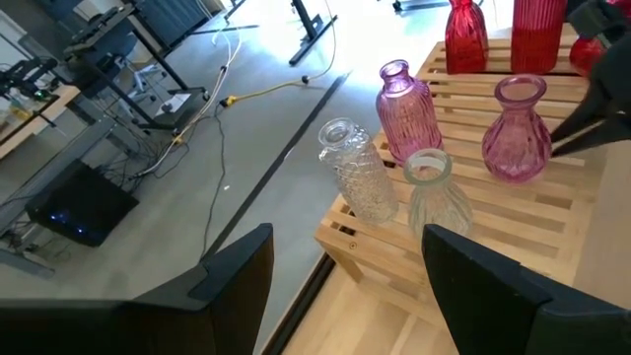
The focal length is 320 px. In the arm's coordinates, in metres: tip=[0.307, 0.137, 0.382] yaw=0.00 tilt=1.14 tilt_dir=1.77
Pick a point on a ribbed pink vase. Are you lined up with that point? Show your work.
Ribbed pink vase: at (406, 112)
Spot straight below the gripper: below the image
Error right in the image: about 0.036 m
Error up in the image: about 0.225 m
Image right, in the arm's axes = (cos(yaw), sin(yaw)) = (cos(0.00), sin(0.00)) = (1.000, 0.000)
Image up, in the arm's axes = (-sin(yaw), cos(yaw)) = (0.000, 1.000)
Move = error right * image right + error up * image up = 0.036 * (1.000, 0.000) + 0.225 * (0.000, 1.000) = (0.036, 0.225) m
Goal = tip + move = (0.307, 0.137) + (0.036, 0.225) = (0.343, 0.362) m
Distance to move = sqrt(0.036^2 + 0.225^2) = 0.228 m
Lined up (within 0.02 m)? 0.228 >= 0.02, so no
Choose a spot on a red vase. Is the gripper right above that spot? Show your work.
Red vase: at (465, 33)
Spot straight below the gripper: below the image
Error right in the image: about 0.141 m
Error up in the image: about 0.379 m
Image right, in the arm's axes = (cos(yaw), sin(yaw)) = (cos(0.00), sin(0.00)) = (1.000, 0.000)
Image up, in the arm's axes = (-sin(yaw), cos(yaw)) = (0.000, 1.000)
Move = error right * image right + error up * image up = 0.141 * (1.000, 0.000) + 0.379 * (0.000, 1.000) = (0.141, 0.379) m
Goal = tip + move = (0.307, 0.137) + (0.141, 0.379) = (0.448, 0.516) m
Distance to move = sqrt(0.141^2 + 0.379^2) = 0.404 m
Lined up (within 0.02 m)? 0.404 >= 0.02, so no
